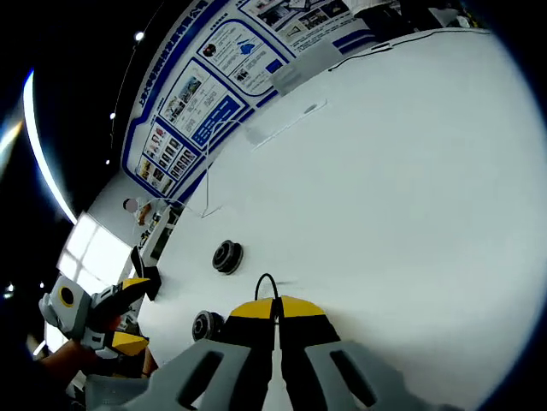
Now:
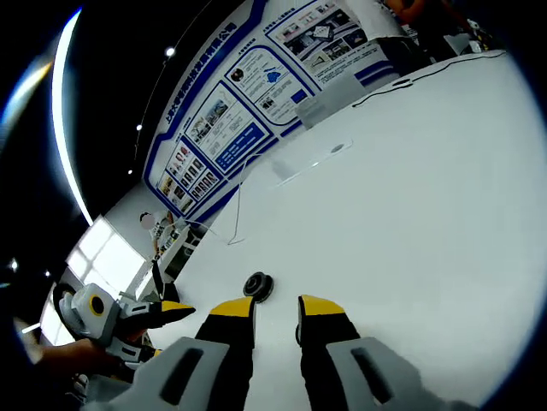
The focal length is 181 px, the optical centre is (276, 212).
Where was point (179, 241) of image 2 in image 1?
[162, 223]
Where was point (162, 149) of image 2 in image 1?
[138, 133]
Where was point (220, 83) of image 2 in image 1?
[192, 60]
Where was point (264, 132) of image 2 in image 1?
[239, 104]
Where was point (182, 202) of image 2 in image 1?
[162, 184]
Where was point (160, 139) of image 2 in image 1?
[134, 123]
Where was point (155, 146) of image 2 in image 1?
[131, 132]
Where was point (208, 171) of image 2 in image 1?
[186, 149]
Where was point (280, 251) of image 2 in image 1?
[250, 216]
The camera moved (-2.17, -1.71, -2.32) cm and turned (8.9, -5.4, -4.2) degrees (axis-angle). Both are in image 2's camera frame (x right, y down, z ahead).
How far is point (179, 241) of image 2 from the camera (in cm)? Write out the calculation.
In image 1: (162, 223)
Lens distortion: too large to triangulate
Depth by eye: about 180.0 cm
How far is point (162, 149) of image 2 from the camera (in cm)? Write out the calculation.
In image 1: (138, 133)
Lens distortion: too large to triangulate
Depth by eye: about 276.4 cm
